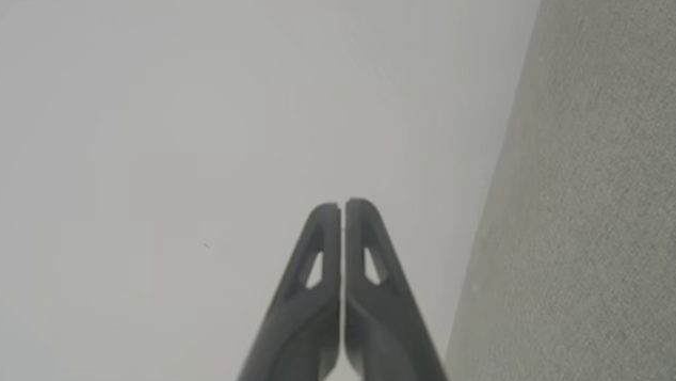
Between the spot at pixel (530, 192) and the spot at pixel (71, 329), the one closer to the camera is the spot at pixel (530, 192).
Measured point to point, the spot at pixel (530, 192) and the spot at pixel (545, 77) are 8.0 cm apart.
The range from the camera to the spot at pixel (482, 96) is 58.2 cm.
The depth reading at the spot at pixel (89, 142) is 57.8 cm.
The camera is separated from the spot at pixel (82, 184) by 60.7 cm.
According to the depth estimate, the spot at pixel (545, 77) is 33.4 cm from the camera.
